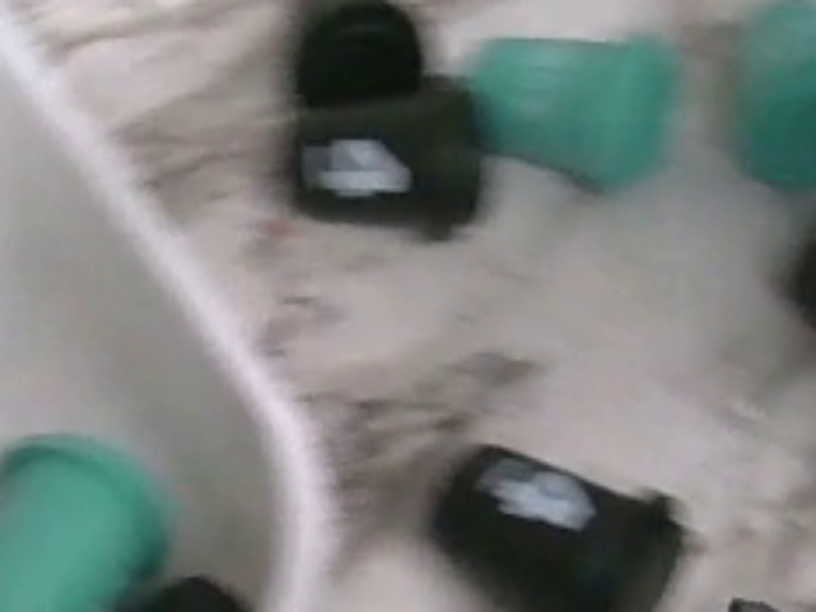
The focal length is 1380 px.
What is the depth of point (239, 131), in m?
0.339
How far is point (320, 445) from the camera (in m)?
0.289
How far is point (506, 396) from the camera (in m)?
0.294
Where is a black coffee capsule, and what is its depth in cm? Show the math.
Pixel: (576, 554)
Endpoints: (435, 523), (662, 594)
Size in pixels = sqrt((662 - 435)^2 + (594 - 523)^2) = 238 px
True size ≈ 4.3 cm
Depth = focal length * true size / size in pixels = 1380 * 4.3 / 238 = 24.9 cm
